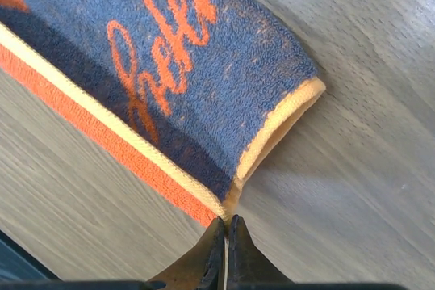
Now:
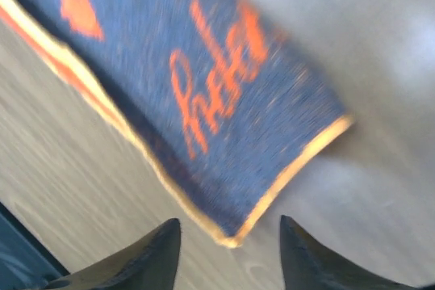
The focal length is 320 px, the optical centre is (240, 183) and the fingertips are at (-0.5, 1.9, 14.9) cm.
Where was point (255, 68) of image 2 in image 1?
[205, 29]
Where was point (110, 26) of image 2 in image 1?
out of view
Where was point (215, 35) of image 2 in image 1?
out of view
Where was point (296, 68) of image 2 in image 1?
[253, 22]
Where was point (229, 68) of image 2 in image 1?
[176, 33]
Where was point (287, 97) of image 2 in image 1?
[245, 59]
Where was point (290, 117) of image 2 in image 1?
[249, 82]
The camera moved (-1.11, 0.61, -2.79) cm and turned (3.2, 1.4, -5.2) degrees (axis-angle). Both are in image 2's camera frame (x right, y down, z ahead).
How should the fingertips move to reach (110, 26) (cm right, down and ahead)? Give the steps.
In image 1: out of view, so can't triangulate
Depth ≈ 19.5 cm
Right of the camera ≈ -8.0 cm
Down from the camera ≈ -9.7 cm
Offset = (right, down, depth) − fingertips = (-8.0, -9.7, 19.5) − (-0.5, 1.9, 14.9) = (-7.5, -11.6, 4.6) cm
Between the fingers? no
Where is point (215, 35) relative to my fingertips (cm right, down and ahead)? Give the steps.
In image 1: out of view, so can't triangulate
Depth ≈ 17.4 cm
Right of the camera = (x − centre x) × depth / focal length = (215 − 240) × 17.4 / 320 = -1.4 cm
Down from the camera = (y − centre y) × depth / focal length = (35 − 183) × 17.4 / 320 = -8.0 cm
Offset = (right, down, depth) − fingertips = (-1.4, -8.0, 17.4) − (-0.5, 1.9, 14.9) = (-0.9, -9.9, 2.5) cm
Between the fingers? no
